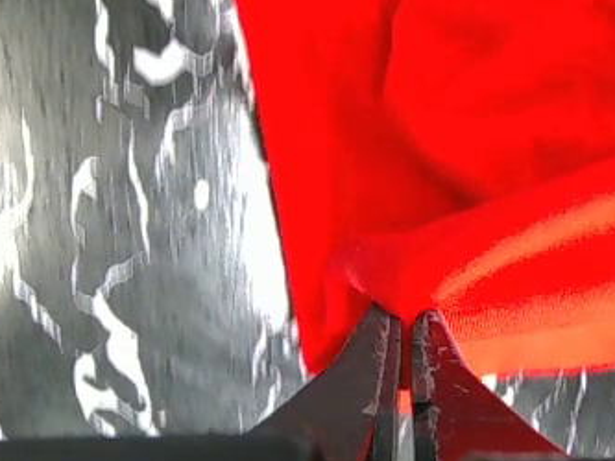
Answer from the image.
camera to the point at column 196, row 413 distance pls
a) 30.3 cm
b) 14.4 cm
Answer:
a)
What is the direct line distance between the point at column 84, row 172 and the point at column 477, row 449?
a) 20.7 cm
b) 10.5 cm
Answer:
a)
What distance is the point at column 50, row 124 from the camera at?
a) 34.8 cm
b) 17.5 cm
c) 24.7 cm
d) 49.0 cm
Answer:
c)
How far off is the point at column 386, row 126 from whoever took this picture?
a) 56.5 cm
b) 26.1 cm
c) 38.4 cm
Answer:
b)
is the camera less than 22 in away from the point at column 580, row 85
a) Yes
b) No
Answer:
a)
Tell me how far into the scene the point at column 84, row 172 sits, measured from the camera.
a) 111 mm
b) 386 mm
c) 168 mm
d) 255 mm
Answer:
d)
